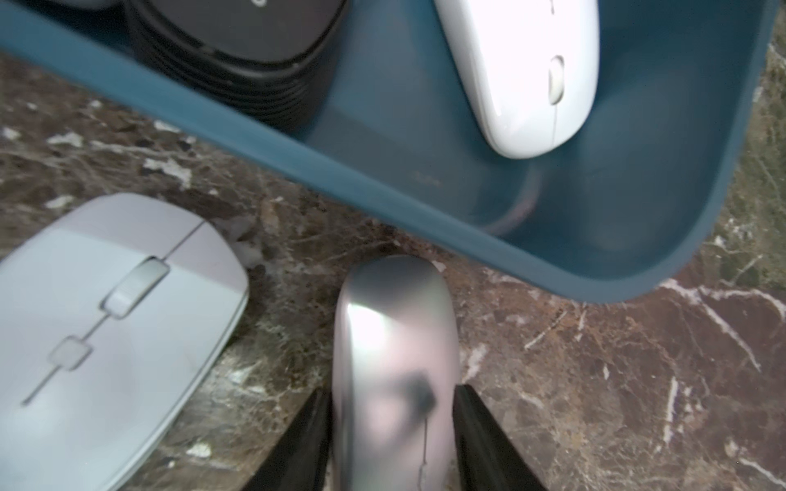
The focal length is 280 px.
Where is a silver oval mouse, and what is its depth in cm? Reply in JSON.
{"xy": [397, 370], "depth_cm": 9.4}
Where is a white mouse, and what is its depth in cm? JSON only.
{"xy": [525, 46], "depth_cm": 10.4}
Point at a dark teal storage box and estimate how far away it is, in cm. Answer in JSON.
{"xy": [394, 150], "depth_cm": 12.0}
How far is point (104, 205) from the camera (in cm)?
8.1
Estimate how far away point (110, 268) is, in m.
0.077
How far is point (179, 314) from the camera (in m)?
0.083
